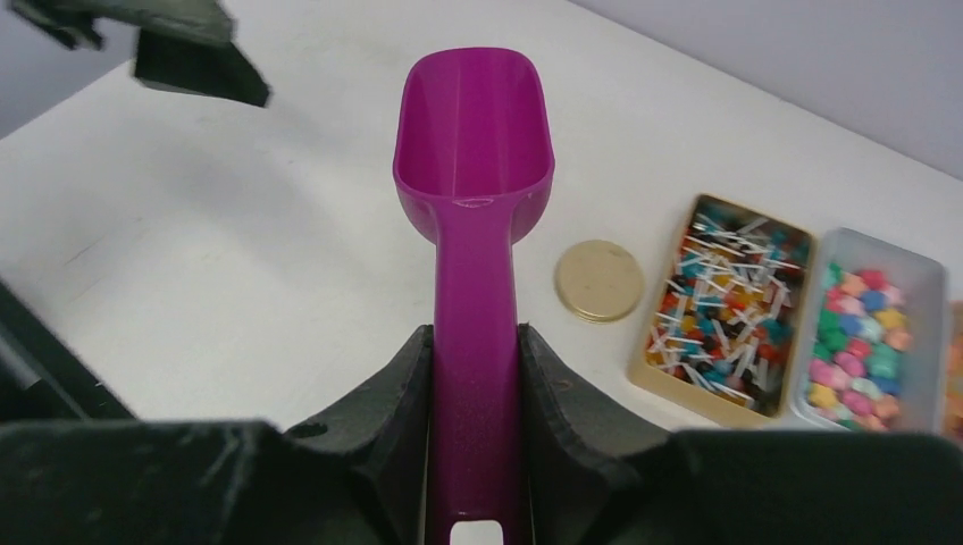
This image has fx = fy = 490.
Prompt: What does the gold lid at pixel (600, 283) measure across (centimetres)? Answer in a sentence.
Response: Edge to edge, the gold lid at pixel (600, 283) spans 8.2 centimetres.

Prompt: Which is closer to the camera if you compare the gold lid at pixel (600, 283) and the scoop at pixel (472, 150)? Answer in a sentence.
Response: Comparing the gold lid at pixel (600, 283) with the scoop at pixel (472, 150), the nearer to the camera is the scoop.

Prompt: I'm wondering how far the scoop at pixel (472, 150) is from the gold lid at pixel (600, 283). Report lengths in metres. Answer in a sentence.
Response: The distance of the gold lid at pixel (600, 283) from the scoop at pixel (472, 150) is about 0.305 metres.

